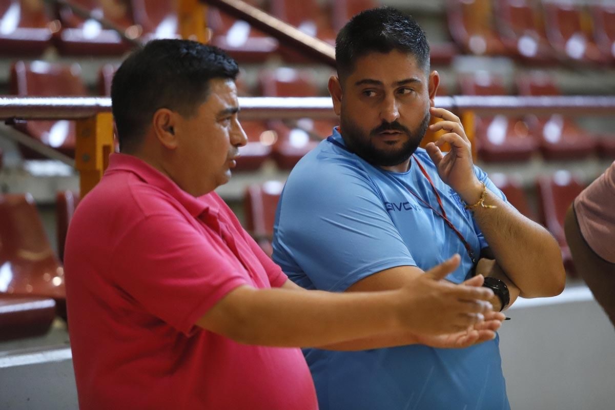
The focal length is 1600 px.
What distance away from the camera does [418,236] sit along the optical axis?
3.17 meters

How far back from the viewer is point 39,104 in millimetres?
3408

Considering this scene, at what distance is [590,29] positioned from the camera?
13398 millimetres

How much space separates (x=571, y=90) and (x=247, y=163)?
5390mm

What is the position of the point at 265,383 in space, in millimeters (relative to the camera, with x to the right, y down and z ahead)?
(-62, 267, 2398)

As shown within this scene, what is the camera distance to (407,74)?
10.4ft

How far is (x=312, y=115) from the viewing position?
4410 millimetres

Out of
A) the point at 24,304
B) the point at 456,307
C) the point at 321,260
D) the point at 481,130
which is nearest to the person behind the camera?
the point at 456,307

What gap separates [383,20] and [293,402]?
40.6 inches

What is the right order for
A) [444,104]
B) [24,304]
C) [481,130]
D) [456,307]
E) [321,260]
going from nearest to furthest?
[456,307] < [321,260] < [24,304] < [444,104] < [481,130]

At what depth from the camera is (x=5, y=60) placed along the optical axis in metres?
7.90

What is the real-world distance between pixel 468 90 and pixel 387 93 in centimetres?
747

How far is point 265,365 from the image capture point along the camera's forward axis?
242cm

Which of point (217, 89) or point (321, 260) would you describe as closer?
point (217, 89)

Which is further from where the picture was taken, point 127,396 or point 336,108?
point 336,108

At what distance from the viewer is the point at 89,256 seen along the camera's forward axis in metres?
2.28

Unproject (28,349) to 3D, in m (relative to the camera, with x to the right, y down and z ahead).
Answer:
(-0.64, 0.33, 3.67)

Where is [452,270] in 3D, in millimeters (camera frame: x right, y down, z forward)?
(196, 88, 2172)

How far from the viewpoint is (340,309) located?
2.16 meters

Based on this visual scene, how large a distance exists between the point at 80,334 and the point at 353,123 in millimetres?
1039

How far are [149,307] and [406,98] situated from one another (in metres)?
1.14

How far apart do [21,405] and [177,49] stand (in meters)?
1.30

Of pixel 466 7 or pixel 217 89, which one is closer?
pixel 217 89
